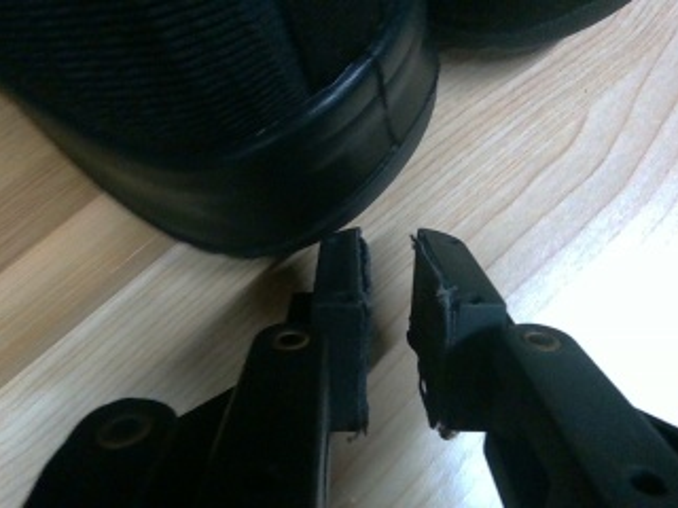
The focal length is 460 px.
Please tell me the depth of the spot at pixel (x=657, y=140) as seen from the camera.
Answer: Roughly 13.2 centimeters
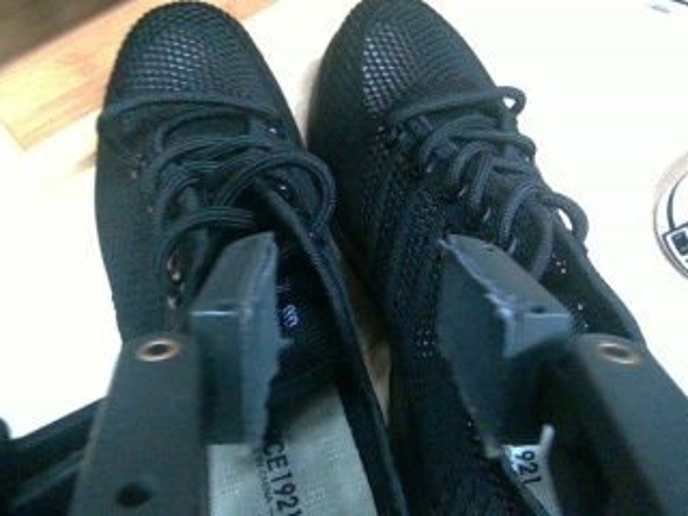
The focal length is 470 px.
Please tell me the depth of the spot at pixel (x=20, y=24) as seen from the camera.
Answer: Roughly 24.7 centimeters
